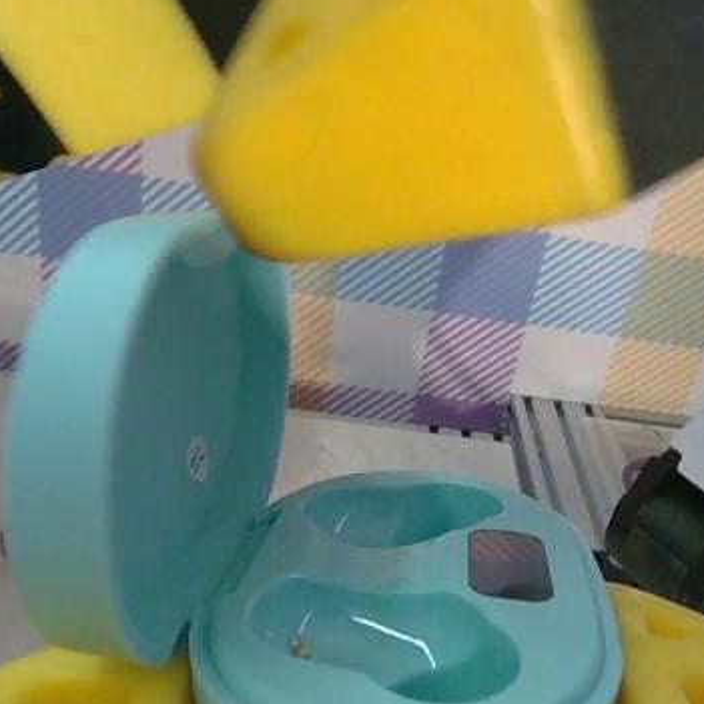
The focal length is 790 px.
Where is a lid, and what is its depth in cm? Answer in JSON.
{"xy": [153, 376], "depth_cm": 6.5}
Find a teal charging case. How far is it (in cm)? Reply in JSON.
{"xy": [398, 636], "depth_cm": 7.4}
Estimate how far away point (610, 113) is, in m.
0.068
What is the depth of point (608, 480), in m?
0.660
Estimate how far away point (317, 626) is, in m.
0.075
